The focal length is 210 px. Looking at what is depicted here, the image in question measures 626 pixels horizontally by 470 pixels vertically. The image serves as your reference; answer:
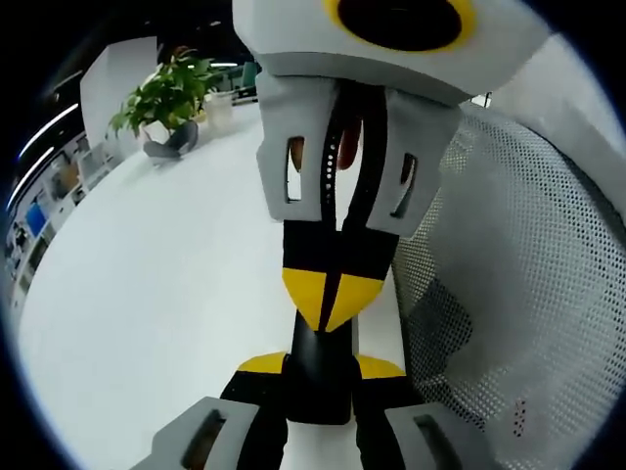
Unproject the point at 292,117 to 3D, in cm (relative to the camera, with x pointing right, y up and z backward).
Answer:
(-1.2, 5.2, -6.7)

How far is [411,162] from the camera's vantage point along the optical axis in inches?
3.02

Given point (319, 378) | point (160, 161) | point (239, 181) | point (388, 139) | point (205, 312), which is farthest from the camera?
point (160, 161)

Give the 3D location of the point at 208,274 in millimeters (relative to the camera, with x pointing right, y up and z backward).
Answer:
(-108, -20, -172)

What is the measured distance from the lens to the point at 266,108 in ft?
0.211

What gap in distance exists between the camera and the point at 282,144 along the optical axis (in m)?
0.073

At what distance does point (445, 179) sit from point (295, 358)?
0.696 feet

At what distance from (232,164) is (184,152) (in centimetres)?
25.3

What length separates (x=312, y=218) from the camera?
0.087 meters

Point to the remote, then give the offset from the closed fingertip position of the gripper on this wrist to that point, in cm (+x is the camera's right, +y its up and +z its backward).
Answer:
[321, 377], offset (0.1, -2.1, 2.1)

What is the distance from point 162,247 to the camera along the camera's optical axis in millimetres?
195

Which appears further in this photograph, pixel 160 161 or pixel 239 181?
pixel 160 161

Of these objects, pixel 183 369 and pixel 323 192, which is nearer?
pixel 323 192

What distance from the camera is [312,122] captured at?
0.222ft

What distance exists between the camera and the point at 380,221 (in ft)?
0.283

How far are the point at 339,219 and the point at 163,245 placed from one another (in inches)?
8.49

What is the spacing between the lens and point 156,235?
0.686 feet

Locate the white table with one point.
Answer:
[146,323]

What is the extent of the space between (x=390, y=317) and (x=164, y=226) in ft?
0.956
